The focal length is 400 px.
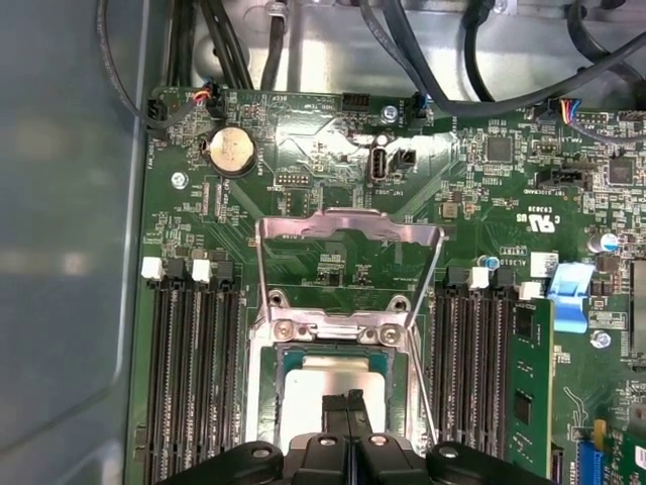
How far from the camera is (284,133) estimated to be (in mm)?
184

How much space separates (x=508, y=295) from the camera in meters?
0.173

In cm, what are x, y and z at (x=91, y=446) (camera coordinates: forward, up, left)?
(15.3, -7.7, 8.9)

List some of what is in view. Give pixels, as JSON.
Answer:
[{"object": "cpu cover", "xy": [348, 225]}]

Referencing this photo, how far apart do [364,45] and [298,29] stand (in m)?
0.035

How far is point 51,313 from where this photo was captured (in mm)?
126

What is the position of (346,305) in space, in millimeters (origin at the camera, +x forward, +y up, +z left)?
(180, -26, -12)

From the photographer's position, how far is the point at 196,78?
201 millimetres

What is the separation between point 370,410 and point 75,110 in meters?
0.159

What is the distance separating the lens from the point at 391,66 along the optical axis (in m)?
0.200

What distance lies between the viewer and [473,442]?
0.174m

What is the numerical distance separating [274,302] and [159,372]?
5.8 cm

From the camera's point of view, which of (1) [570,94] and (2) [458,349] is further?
(1) [570,94]

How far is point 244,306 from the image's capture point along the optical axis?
0.585ft

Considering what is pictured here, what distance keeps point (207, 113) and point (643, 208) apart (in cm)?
20.7

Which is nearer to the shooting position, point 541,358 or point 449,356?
point 541,358

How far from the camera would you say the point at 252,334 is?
17.5cm

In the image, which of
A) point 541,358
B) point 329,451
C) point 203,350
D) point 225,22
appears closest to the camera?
point 329,451
